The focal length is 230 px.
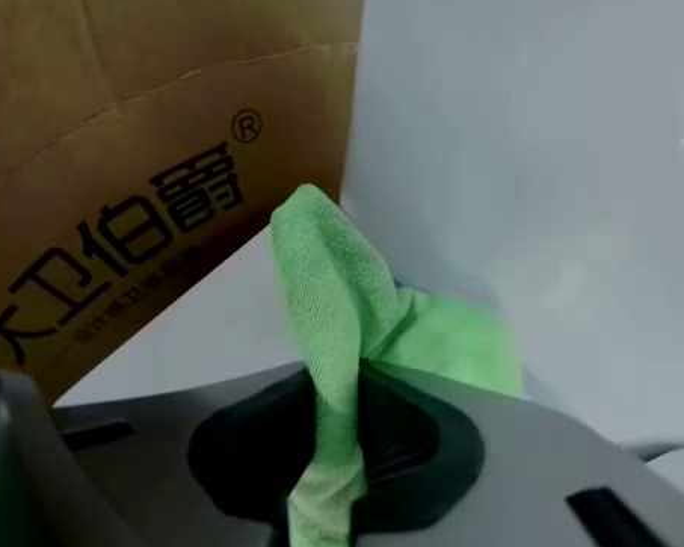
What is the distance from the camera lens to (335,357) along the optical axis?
0.10 metres

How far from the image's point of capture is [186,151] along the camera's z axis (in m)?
0.16

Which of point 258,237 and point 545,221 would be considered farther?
point 258,237

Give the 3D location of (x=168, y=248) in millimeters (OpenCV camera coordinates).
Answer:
(-185, -24, 209)

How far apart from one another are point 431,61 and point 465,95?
0.02 meters

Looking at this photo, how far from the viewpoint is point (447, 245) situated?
13.3 cm

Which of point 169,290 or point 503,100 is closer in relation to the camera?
point 503,100

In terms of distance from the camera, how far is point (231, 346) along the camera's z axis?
0.415ft

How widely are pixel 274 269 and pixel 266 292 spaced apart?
0.02 meters

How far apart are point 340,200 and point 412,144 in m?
0.09

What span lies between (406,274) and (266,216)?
20.1cm

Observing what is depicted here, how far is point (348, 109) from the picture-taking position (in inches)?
9.65

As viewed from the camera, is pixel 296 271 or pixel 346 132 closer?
pixel 296 271

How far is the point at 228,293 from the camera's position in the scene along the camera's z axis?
0.459ft

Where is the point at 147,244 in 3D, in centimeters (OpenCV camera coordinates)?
(-19.4, -2.6, 18.6)

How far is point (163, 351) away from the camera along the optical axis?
0.405ft

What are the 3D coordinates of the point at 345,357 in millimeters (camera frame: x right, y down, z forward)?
(1, 38, 100)

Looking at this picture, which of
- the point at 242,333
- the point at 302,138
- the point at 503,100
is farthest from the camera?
the point at 302,138

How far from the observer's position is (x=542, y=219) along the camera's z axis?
8.3 centimetres

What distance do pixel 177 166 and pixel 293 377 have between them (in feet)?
0.65

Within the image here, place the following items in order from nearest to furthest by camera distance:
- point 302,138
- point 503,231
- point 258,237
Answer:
point 503,231
point 258,237
point 302,138

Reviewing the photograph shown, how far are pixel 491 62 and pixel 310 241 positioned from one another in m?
0.11

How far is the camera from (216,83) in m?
0.13
